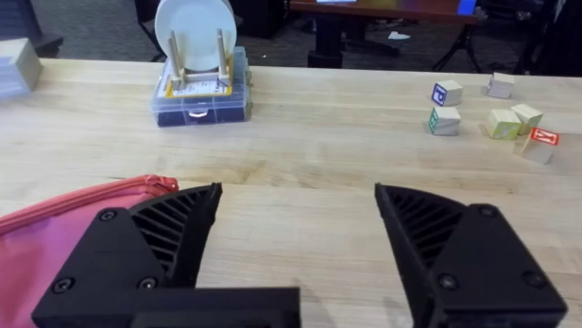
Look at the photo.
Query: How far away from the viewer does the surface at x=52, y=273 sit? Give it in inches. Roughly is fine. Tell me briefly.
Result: The camera sees the surface at x=52, y=273 at a depth of 11 in.
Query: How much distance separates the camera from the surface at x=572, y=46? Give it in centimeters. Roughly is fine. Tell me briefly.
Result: Relative to the camera, the surface at x=572, y=46 sits at a depth of 139 cm.
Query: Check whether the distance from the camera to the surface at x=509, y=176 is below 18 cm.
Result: no
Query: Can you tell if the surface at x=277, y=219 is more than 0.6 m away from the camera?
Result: no
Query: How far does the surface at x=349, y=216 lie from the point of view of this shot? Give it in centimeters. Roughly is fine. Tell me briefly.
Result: Relative to the camera, the surface at x=349, y=216 sits at a depth of 37 cm.
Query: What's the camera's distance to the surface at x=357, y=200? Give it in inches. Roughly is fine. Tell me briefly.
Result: Seen from the camera, the surface at x=357, y=200 lies at a depth of 15 in.
